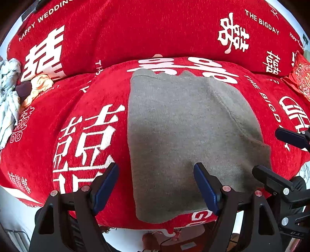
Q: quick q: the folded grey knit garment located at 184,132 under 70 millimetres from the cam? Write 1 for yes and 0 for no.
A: 0
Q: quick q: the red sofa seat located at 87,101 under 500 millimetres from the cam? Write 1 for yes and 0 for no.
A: 1
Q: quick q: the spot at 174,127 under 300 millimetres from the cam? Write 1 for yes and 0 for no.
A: 1
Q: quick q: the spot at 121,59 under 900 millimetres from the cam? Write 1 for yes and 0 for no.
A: 1
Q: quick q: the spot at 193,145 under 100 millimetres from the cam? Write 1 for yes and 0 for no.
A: 0
